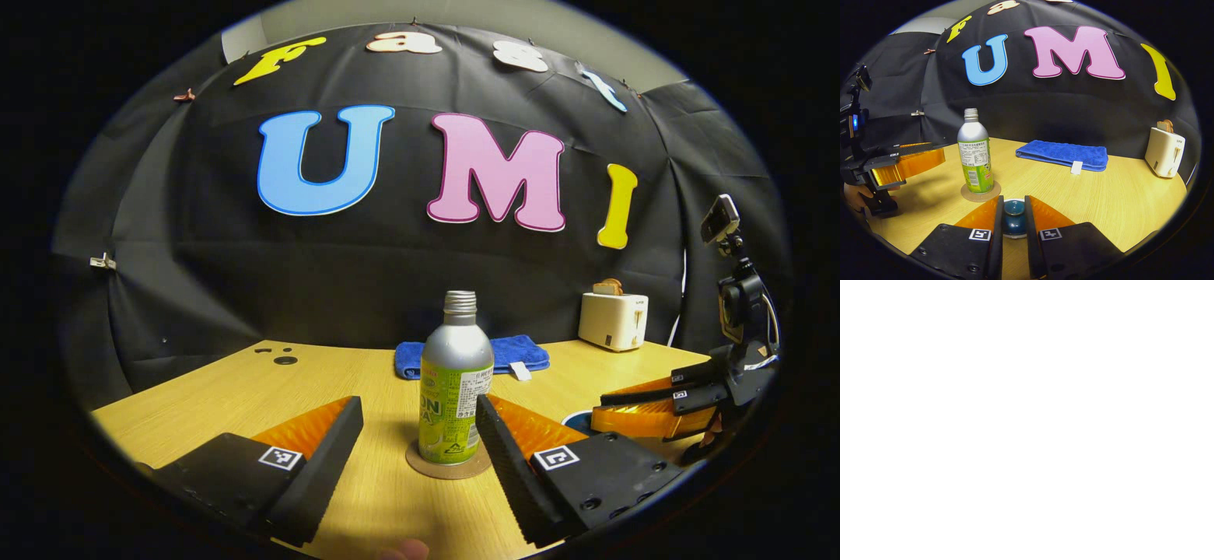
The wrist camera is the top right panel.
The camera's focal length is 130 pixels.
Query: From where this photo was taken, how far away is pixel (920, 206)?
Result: roughly 17.1 cm
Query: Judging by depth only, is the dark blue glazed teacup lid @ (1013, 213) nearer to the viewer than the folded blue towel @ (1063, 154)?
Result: yes
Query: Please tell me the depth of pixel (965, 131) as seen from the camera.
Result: roughly 21.3 cm
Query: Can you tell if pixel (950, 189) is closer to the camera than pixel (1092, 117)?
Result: yes
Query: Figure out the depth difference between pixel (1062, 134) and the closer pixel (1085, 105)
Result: roughly 11.0 cm
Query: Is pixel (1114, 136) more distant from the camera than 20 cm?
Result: yes
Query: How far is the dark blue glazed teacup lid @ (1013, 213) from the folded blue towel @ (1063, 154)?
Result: roughly 40.7 cm
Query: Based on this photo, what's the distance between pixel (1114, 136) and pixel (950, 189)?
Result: roughly 63.2 cm
